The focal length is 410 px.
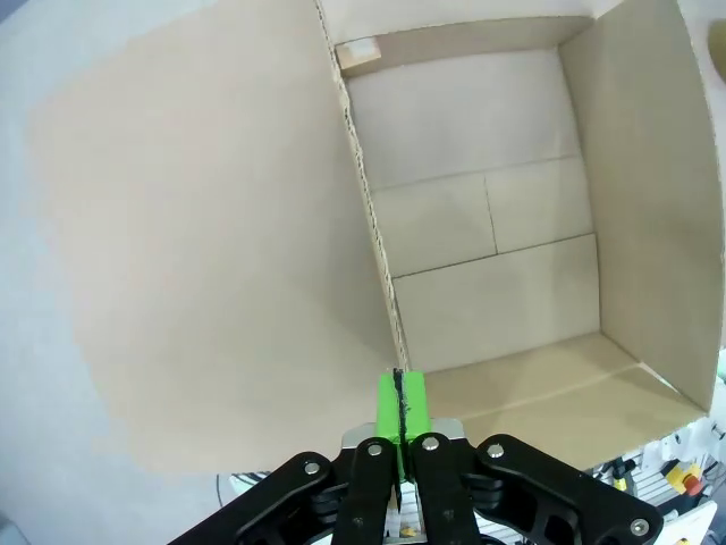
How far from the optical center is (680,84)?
21.2 centimetres

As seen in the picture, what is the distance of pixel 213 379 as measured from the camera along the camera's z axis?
0.494 metres

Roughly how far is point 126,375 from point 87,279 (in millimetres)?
143

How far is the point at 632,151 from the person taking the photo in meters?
0.310

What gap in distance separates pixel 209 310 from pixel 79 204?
0.762 ft

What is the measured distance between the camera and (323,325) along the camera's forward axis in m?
0.470

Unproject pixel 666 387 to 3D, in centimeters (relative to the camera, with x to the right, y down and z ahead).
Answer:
(29.2, 10.6, 30.4)

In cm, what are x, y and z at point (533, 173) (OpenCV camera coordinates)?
(19.3, -11.5, 41.9)

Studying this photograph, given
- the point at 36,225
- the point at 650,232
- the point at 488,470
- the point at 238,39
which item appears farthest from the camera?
the point at 36,225

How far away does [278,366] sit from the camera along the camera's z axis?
48.5cm

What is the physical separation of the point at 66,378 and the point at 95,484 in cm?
22.5

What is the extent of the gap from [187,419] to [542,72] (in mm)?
628

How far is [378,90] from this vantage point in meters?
0.407

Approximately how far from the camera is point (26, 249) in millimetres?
468

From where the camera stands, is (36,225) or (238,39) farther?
(36,225)

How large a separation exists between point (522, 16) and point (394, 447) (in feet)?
1.148

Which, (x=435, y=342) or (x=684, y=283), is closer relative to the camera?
(x=684, y=283)

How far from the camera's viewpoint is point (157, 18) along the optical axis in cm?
39.0

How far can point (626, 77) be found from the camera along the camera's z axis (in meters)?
0.279

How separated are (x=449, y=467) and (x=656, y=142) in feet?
1.074

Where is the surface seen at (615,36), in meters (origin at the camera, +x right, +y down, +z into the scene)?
(0.227, -0.213, 0.269)

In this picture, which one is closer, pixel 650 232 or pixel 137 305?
pixel 650 232

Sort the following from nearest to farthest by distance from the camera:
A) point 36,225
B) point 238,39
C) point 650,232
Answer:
point 650,232 → point 238,39 → point 36,225
